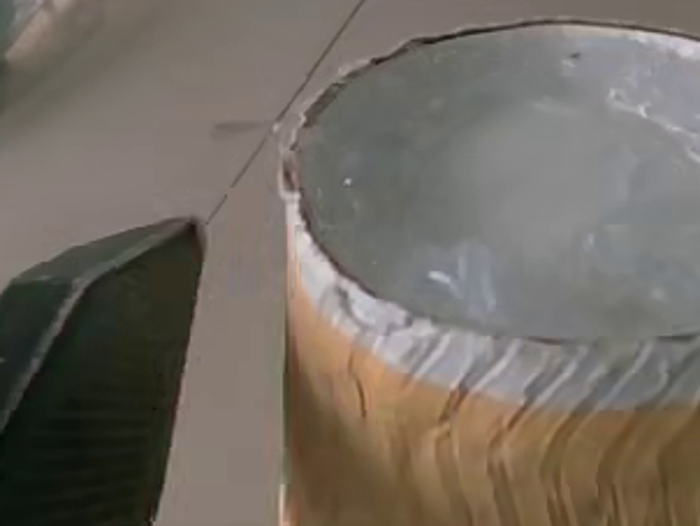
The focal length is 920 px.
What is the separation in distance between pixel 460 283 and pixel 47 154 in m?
0.36

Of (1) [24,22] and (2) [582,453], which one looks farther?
(1) [24,22]

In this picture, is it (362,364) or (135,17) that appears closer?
(362,364)

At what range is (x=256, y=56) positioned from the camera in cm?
46.2

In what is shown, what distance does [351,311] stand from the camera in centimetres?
6.9

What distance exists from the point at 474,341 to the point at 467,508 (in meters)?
0.01

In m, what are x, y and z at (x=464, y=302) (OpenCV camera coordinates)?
(0.009, 0.003, 0.068)

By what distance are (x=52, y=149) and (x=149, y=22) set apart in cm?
12.6

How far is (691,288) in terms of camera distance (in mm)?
69

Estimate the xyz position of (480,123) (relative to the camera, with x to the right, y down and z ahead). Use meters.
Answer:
(0.013, -0.014, 0.090)

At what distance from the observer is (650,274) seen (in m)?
0.07

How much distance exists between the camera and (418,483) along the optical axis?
7.0cm

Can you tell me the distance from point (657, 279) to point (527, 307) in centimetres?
1.1

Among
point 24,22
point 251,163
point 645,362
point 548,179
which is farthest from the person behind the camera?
point 24,22

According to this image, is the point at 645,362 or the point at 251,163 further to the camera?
the point at 251,163

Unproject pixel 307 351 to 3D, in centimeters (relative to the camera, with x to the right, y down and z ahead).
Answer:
(-0.3, 0.7, 7.6)

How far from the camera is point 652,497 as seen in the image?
0.217ft

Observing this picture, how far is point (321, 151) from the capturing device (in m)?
0.09

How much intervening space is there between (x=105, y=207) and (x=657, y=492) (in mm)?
327

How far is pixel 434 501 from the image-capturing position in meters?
0.07

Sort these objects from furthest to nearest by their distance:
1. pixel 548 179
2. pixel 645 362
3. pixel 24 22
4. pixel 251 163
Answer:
1. pixel 24 22
2. pixel 251 163
3. pixel 548 179
4. pixel 645 362

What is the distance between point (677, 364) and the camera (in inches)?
2.44

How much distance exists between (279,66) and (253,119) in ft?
0.17
